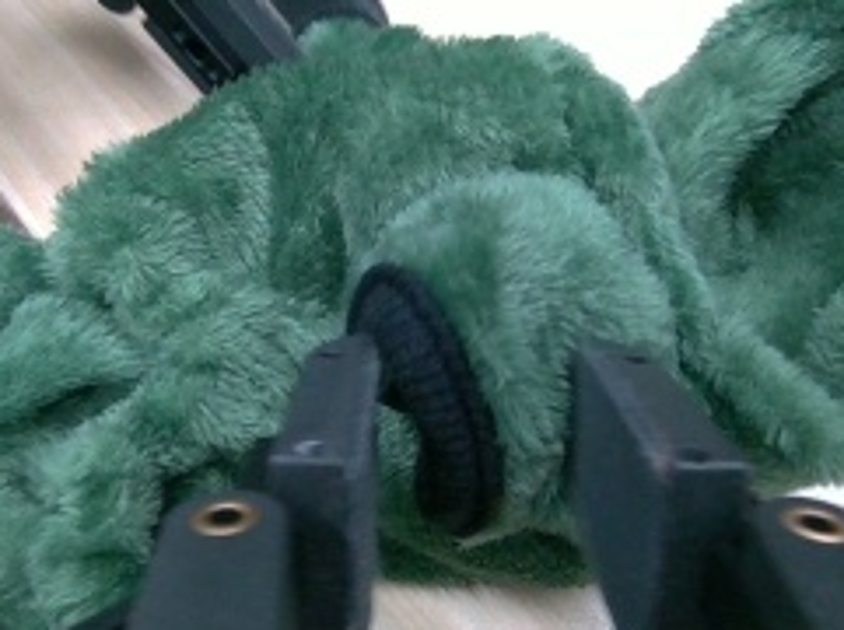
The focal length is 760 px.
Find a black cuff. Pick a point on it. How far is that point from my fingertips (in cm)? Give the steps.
Where the fingertips would meet: pixel (457, 397), depth ≈ 11.2 cm
Black cuff: pixel (436, 400), depth ≈ 9.7 cm
Ahead = object depth - fingertip depth = 9.7 - 11.2 = -1.5 cm
Right of the fingertips ≈ -0.4 cm
Down from the fingertips ≈ -0.1 cm
Total distance = sqrt(ahead^2 + right^2 + down^2) = sqrt((-1.5)^2 + (-0.4)^2 + (-0.1)^2) = 1.6 cm
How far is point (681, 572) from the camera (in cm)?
7.2
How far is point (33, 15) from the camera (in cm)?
26.5
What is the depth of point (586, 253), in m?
0.098
